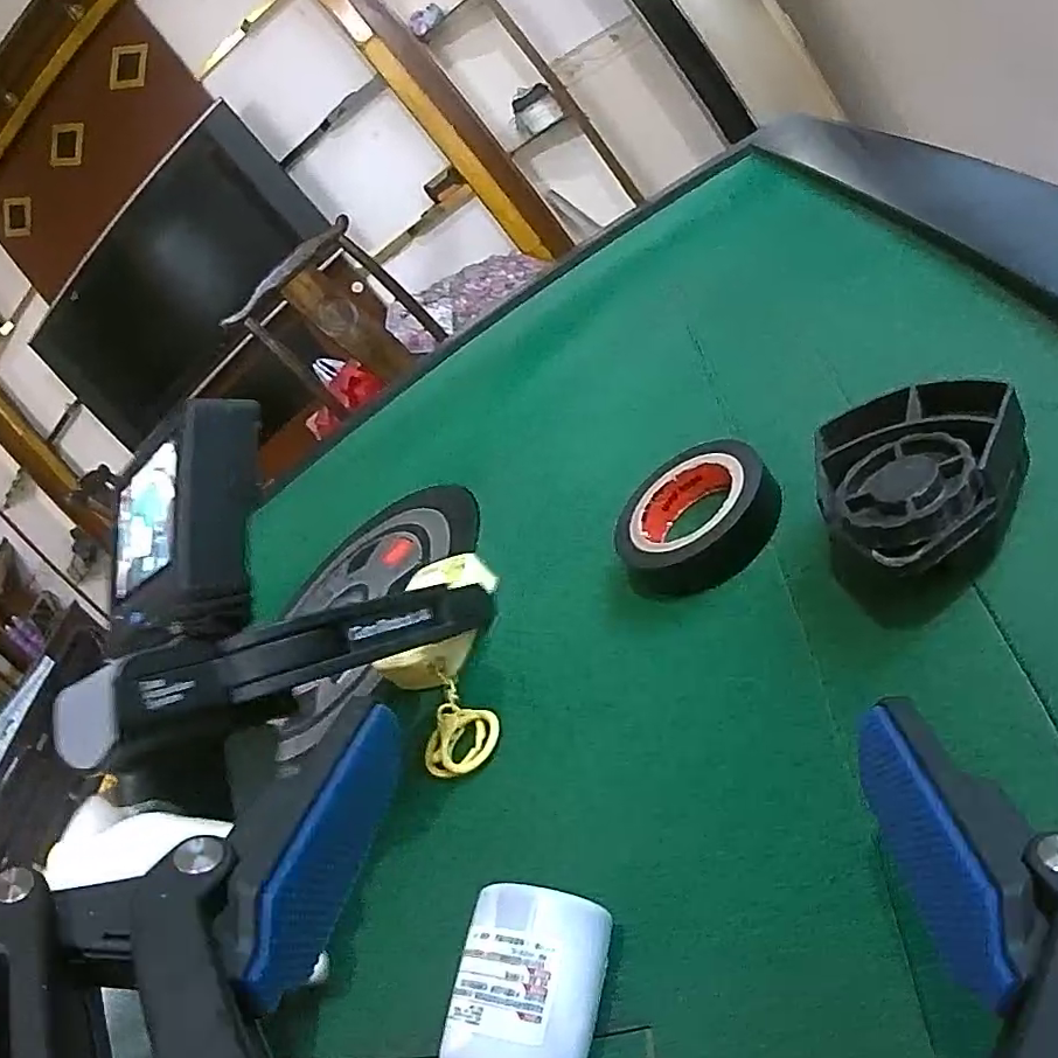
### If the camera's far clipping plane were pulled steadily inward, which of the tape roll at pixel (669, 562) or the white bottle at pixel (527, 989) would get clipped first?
the tape roll

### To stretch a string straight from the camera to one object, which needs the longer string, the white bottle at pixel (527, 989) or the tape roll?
the tape roll

